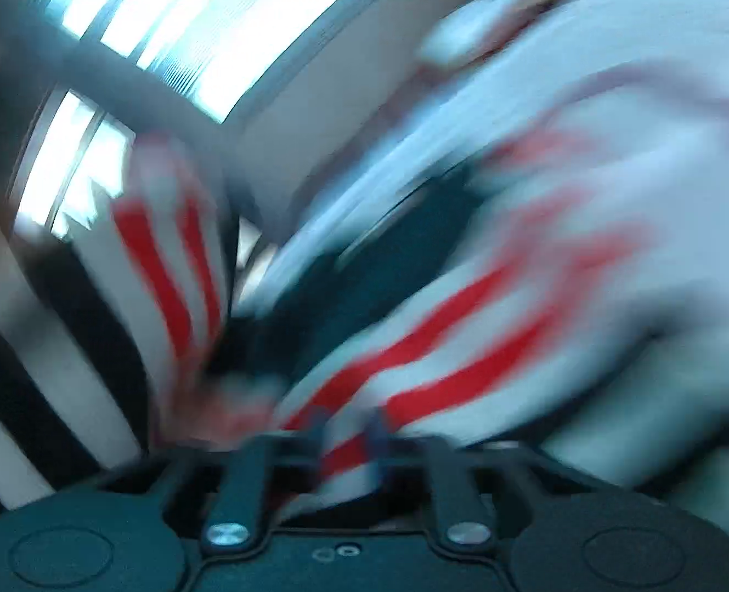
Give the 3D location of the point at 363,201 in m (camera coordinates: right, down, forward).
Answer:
(-0.001, -0.079, 0.337)

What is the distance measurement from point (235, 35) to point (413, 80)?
2.716ft

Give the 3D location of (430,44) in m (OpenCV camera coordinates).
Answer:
(0.236, -0.900, 1.244)

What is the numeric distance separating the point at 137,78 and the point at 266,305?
1747 millimetres

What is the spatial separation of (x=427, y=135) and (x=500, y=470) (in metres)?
0.302

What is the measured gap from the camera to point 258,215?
1760mm

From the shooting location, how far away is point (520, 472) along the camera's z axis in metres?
0.073

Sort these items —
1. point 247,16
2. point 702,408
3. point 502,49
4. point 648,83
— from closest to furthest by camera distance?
1. point 702,408
2. point 648,83
3. point 502,49
4. point 247,16

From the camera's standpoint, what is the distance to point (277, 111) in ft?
5.365

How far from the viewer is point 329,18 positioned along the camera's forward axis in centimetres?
143.4

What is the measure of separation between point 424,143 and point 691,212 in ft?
0.763

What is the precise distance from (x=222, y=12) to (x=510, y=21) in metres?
1.281

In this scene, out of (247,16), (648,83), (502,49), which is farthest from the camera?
(247,16)

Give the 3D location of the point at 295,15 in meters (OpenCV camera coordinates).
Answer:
(-0.296, -1.263, 1.494)

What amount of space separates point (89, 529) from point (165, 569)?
0.056 ft

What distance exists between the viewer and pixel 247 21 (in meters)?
1.482

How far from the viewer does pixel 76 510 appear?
51 millimetres

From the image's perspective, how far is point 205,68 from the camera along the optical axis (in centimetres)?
157.1

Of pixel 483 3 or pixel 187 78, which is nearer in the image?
pixel 483 3

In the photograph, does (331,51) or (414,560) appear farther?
(331,51)

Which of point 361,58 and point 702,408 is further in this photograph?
point 361,58

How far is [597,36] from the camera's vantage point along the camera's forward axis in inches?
8.78

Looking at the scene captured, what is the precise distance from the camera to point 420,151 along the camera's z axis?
0.310 m
